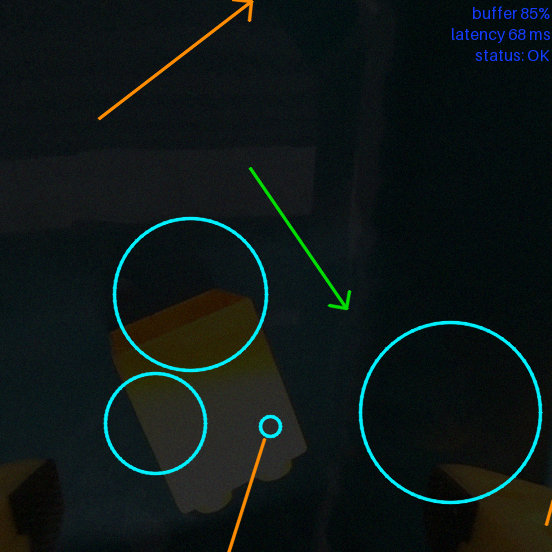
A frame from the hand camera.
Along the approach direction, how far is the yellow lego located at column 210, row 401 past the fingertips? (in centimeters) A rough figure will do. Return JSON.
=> {"answer_cm": 2}
